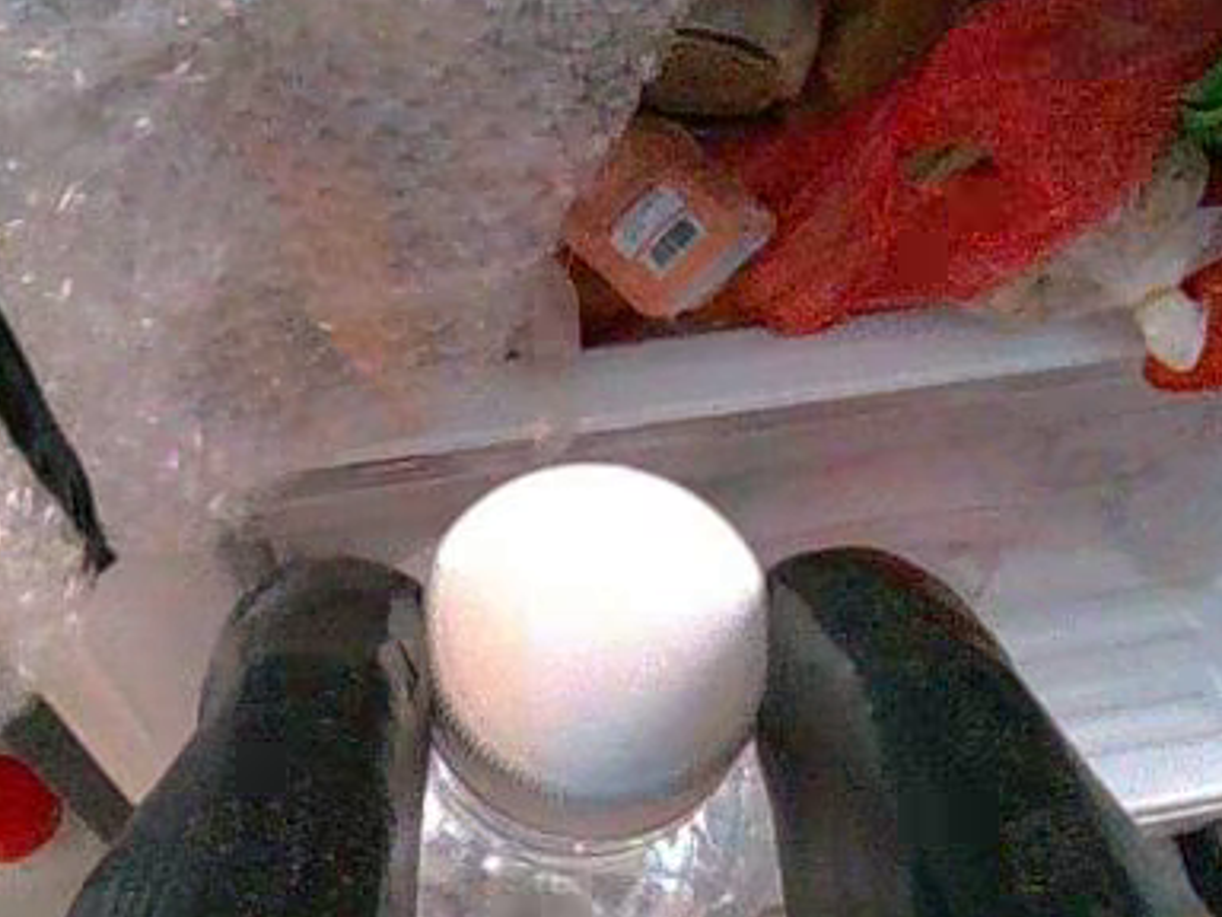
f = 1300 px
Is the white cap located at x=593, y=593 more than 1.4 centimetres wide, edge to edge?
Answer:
Yep.
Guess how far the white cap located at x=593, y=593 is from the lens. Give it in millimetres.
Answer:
Around 94 millimetres.
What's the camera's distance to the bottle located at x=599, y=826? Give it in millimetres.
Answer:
Around 94 millimetres.
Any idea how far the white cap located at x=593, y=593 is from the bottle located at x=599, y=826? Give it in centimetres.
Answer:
Around 1.7 centimetres.
